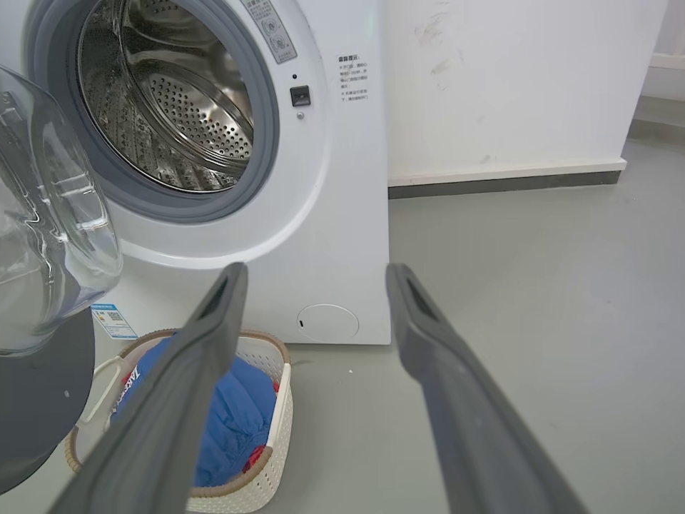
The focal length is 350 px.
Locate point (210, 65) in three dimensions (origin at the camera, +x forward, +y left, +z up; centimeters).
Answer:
(73.4, 28.8, 41.7)

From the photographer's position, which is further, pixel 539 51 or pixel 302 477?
pixel 539 51

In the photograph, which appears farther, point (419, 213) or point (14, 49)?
point (419, 213)

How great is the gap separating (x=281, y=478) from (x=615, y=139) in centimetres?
117.4

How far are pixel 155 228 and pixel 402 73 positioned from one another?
28.66 inches

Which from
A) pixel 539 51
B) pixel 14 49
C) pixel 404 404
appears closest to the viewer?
pixel 14 49

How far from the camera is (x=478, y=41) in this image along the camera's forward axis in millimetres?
870

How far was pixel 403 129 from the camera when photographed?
101.1 cm

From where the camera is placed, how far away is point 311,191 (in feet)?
1.604

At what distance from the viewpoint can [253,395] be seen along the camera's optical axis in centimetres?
53.1

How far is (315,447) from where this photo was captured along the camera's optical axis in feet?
1.879

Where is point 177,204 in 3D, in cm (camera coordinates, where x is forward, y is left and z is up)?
(53.9, 26.4, 8.4)

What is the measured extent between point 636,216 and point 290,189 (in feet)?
3.130

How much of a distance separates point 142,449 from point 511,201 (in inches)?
45.39

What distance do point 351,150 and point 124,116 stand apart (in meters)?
0.580

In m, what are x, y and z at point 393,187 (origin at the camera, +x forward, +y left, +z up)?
(1.112, -0.154, 0.217)

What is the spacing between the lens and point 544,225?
38.09 inches

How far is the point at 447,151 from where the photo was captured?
41.14 inches

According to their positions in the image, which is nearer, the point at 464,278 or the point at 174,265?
the point at 174,265

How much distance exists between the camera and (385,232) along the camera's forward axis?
510 mm

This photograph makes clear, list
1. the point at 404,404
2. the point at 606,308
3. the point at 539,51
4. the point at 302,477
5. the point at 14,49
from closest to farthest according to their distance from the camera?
1. the point at 14,49
2. the point at 302,477
3. the point at 404,404
4. the point at 606,308
5. the point at 539,51

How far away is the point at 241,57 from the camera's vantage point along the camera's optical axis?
0.389 metres

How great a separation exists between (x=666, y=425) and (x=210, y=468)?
0.684 m
